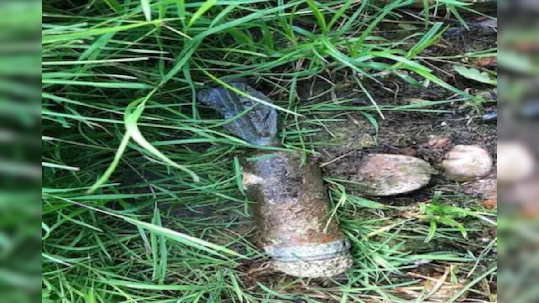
1. Range to the rusty metal object at column 283, row 192 in millimetres?
807 millimetres
2. How far away from the viewer does the stone at column 391, row 174 sit in millimetres?
810 millimetres
3. how far away is the green leaf at column 184, row 239 from the camera in this shot
[millimetres]
764 millimetres
4. Depth to the gray metal piece at column 309, row 252, please. [millimetres]
807 millimetres
5. Between the gray metal piece at column 309, row 252 and the stone at column 391, row 174, what's the distance in millimetres?
116 millimetres
6. I'd like the distance from the camera to the point at column 51, row 66. [millimetres]
714 millimetres
7. how far apart the green leaf at column 184, row 239 and the rusty metal object at column 283, row 192
[millimetres]
114 millimetres
8. Based on this photo, what's the distance between the point at column 369, row 51 and the point at column 258, row 133 in millimetres?
135 millimetres
